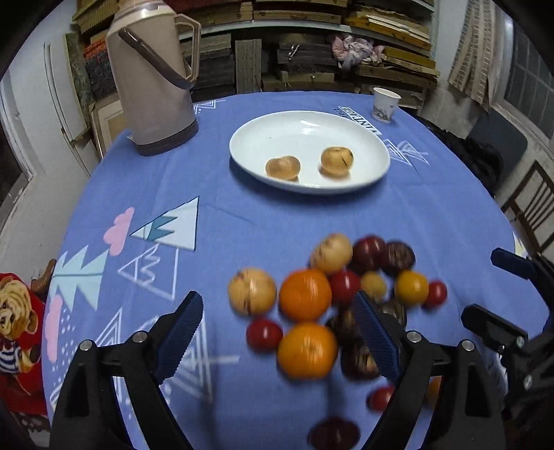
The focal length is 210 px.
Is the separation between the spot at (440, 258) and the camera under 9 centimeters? No
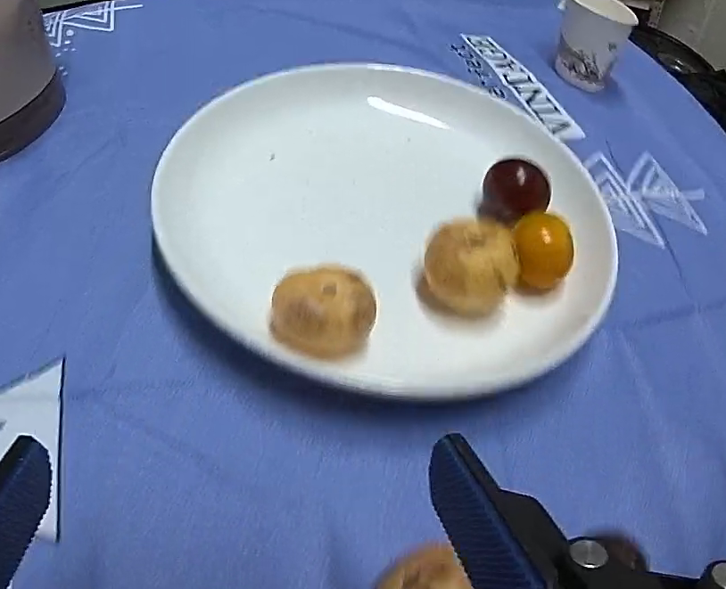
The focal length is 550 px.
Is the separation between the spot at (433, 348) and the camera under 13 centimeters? No
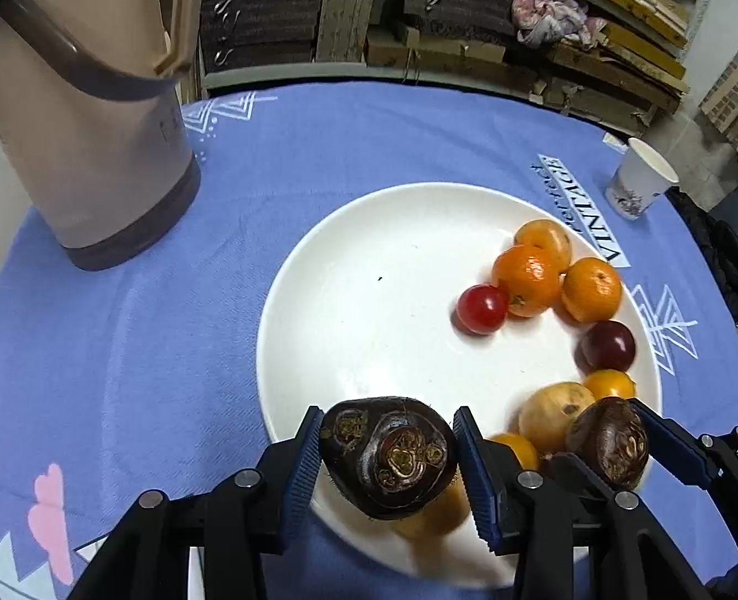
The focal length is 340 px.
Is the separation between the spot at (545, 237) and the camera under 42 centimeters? Yes
